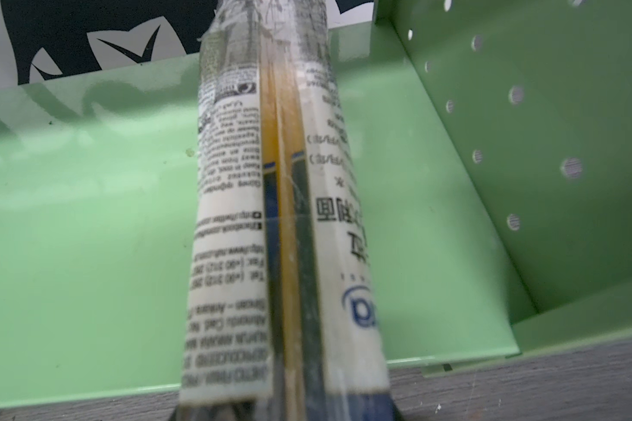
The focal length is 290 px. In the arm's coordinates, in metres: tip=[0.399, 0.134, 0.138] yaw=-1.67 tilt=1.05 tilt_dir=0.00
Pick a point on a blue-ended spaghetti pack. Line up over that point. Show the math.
Blue-ended spaghetti pack: pixel (274, 188)
Spot straight below the gripper: (282, 363)
Gap right in the image ≈ 0.004 m
Gap up in the image ≈ 0.040 m
Image right, in the arm's axes = (cos(yaw), sin(yaw)) = (cos(-1.67), sin(-1.67)) = (-0.099, -0.995)
Image up, in the arm's axes = (-sin(yaw), cos(yaw)) = (0.995, -0.099)
Move = gap right * image right + gap up * image up = 0.004 * (-0.099, -0.995) + 0.040 * (0.995, -0.099) = (0.039, -0.008) m
New position = tip + move = (0.399, 0.134) + (0.039, -0.008) = (0.438, 0.126) m
Length of the move = sqrt(0.039^2 + (-0.008)^2) = 0.040 m
Lined up already (within 0.02 m)? 0.040 >= 0.02, so no
